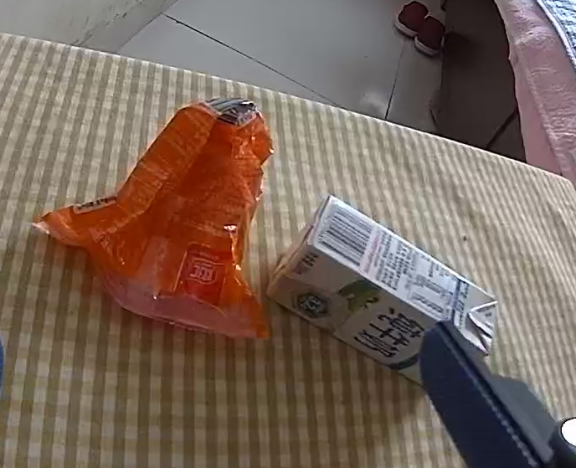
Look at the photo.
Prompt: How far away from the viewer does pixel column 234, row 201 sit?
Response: That's 24.3 centimeters.

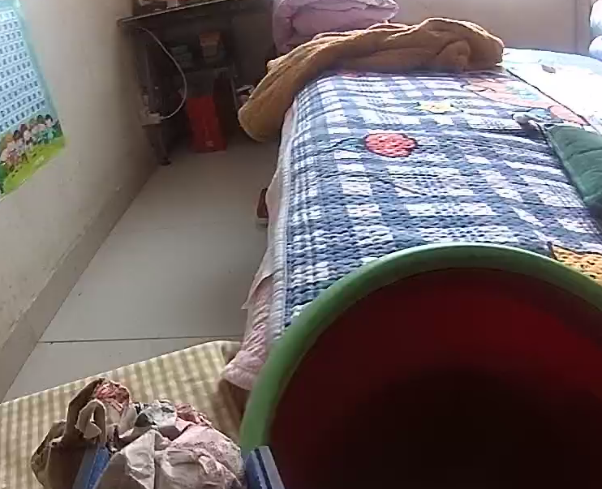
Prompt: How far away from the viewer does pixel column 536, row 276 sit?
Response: That's 26.5 centimeters.

